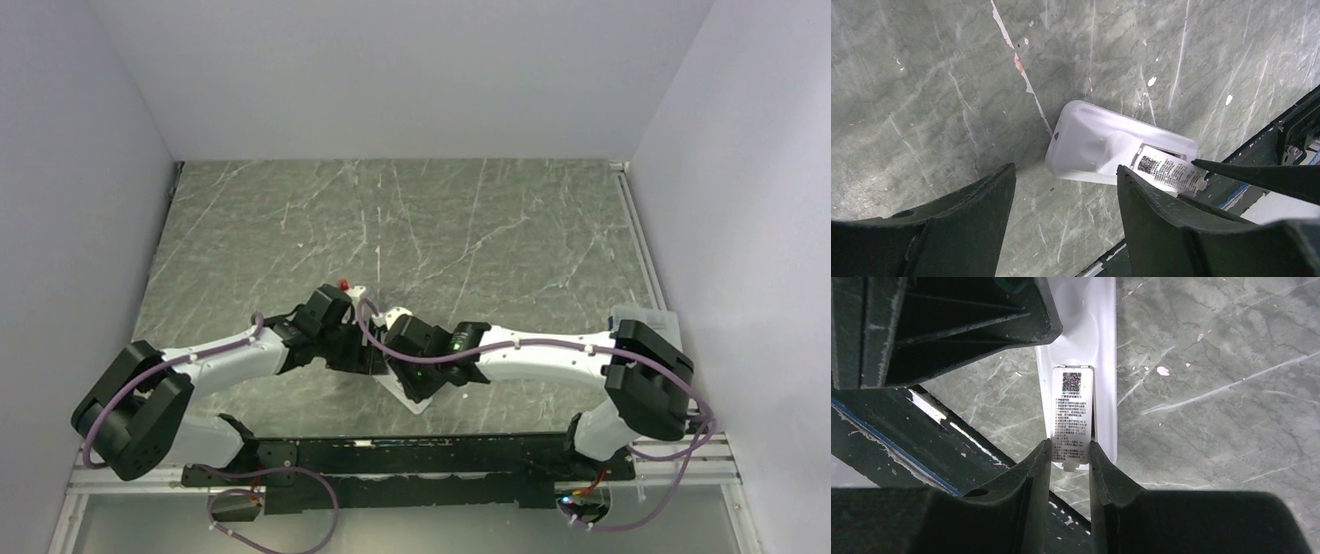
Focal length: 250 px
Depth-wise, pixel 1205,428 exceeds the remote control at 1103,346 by 0.030 m.
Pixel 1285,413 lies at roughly 0.160 m from the camera.
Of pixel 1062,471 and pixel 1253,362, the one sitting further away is pixel 1062,471.
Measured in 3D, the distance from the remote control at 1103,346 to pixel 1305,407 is 0.134 m.
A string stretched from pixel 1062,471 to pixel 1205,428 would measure 0.113 m.
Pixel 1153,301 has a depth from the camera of 0.145 m.
